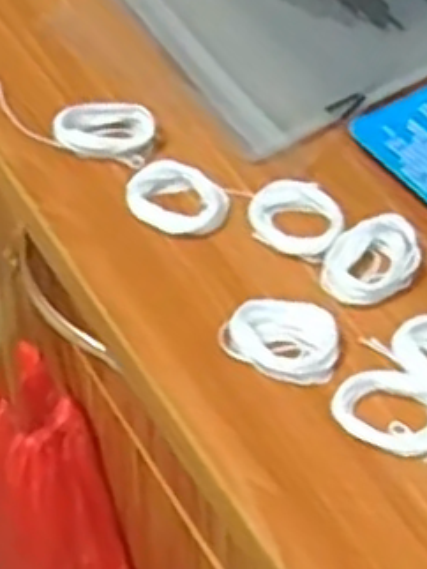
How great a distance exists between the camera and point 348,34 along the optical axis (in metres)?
0.42

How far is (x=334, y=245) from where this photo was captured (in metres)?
0.35

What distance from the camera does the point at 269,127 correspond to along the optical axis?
0.39 meters

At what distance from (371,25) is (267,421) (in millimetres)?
180

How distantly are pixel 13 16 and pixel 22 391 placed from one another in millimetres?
241

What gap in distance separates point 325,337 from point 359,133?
93 millimetres

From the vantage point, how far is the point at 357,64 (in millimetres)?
405

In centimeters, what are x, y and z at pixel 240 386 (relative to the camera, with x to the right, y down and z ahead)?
(0.8, 3.2, 32.6)

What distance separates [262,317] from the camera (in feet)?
1.08

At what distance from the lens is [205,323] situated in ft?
1.11

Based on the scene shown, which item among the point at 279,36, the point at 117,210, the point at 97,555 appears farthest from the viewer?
the point at 97,555

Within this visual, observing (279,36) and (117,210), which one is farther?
(279,36)

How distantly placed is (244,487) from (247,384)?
34mm

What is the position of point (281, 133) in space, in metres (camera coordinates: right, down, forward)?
(0.024, -0.054, 0.385)

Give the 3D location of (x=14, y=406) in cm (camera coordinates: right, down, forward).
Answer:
(-11.3, 6.9, 59.5)

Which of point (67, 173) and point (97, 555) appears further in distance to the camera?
point (97, 555)

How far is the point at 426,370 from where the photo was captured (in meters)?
0.32

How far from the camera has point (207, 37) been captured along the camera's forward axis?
416mm

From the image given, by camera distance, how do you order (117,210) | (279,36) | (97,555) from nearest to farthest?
(117,210)
(279,36)
(97,555)

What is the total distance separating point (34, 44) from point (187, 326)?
14.2 centimetres

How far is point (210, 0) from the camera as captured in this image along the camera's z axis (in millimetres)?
428

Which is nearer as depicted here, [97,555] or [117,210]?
[117,210]

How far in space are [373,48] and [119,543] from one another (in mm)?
375
